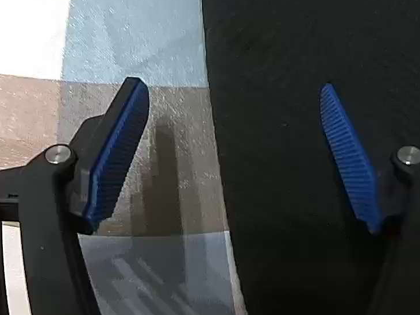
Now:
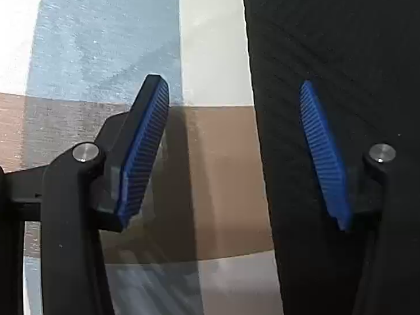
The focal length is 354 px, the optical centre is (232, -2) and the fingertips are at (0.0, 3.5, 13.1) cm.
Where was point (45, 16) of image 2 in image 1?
[77, 8]
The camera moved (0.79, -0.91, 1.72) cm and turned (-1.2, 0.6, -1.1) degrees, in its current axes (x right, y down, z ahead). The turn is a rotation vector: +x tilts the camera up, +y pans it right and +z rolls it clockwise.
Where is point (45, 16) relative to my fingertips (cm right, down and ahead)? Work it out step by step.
Same point in image 1: (77, 8)
Lens distortion: too large to triangulate
Estimated depth ≈ 15.6 cm
Right of the camera ≈ -9.2 cm
Down from the camera ≈ 0.9 cm
Offset = (right, down, depth) - fingertips = (-9.2, 0.9, 15.6) - (0.0, 3.5, 13.1) = (-9.2, -2.6, 2.5) cm
Is that point where the fingertips would close? no
